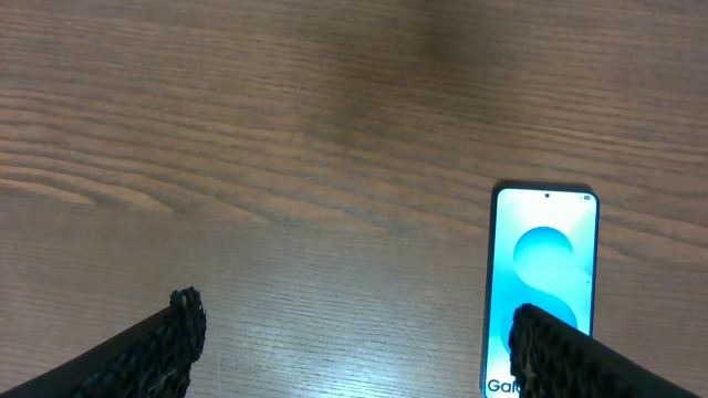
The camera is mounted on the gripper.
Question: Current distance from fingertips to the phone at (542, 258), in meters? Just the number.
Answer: 0.211

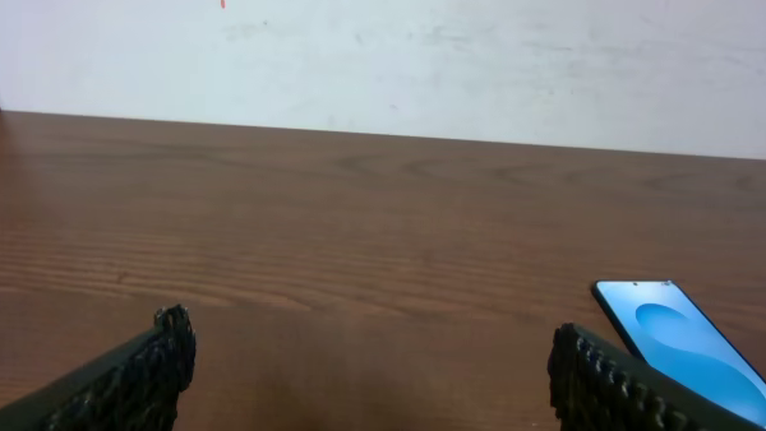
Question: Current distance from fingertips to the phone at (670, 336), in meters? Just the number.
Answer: 0.318

